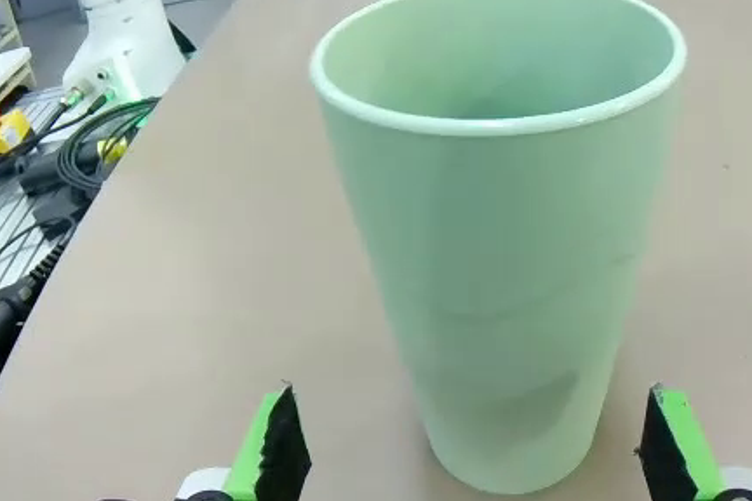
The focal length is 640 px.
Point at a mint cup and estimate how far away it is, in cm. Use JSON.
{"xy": [490, 294], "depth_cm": 13.9}
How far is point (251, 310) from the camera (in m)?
0.300
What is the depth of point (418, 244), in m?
0.134
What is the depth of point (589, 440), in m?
0.218
